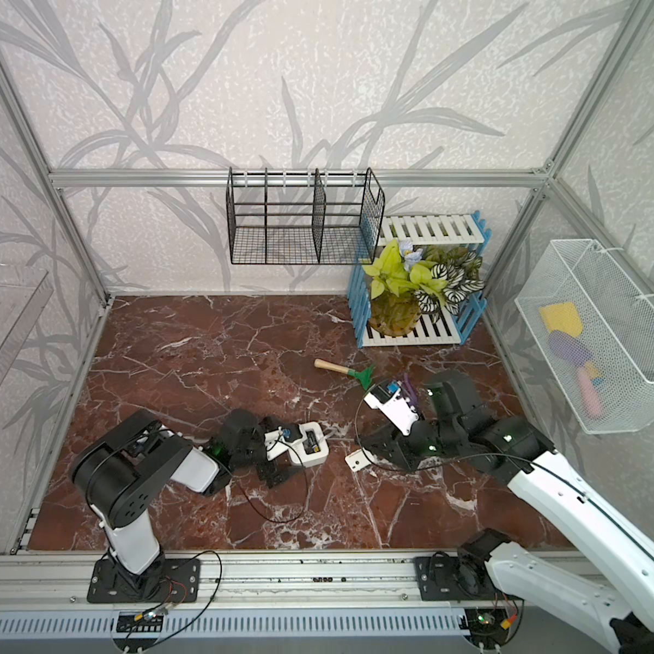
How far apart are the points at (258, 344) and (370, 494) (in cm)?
47.5
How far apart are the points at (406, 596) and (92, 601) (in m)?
0.570
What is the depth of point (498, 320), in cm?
121.8
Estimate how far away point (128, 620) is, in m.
0.721
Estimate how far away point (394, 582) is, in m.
0.764
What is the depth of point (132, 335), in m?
1.139
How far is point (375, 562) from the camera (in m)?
0.784
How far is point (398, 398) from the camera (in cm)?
65.7
